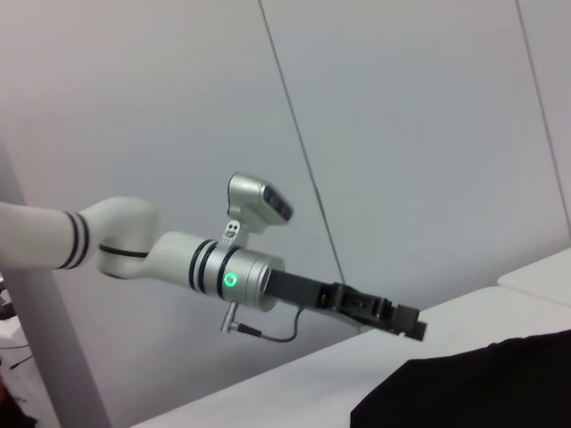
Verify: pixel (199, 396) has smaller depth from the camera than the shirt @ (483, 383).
Nope.
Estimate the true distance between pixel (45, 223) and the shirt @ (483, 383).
~0.462 metres.
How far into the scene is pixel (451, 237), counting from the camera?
~0.888 metres.
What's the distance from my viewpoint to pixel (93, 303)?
~0.804 metres.
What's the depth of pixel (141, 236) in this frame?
~0.595 metres.
